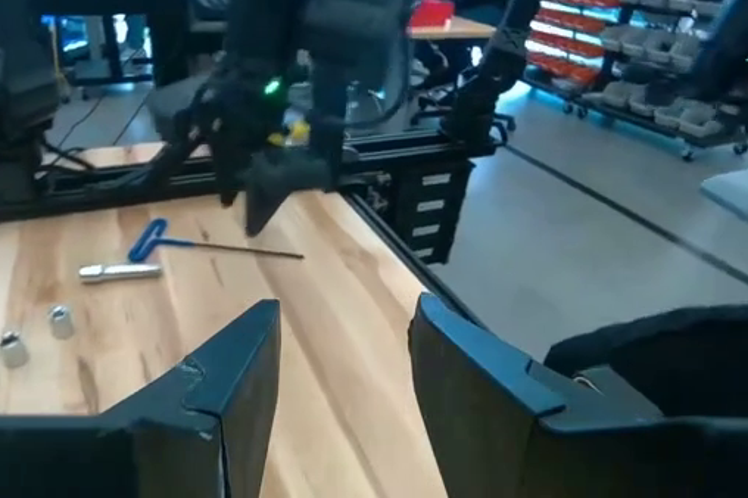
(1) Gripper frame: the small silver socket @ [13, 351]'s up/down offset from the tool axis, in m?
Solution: 0.141 down
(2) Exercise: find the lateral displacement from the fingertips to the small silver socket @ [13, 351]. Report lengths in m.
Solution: 0.225 to the left
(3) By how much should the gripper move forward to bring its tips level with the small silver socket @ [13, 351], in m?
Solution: 0.199
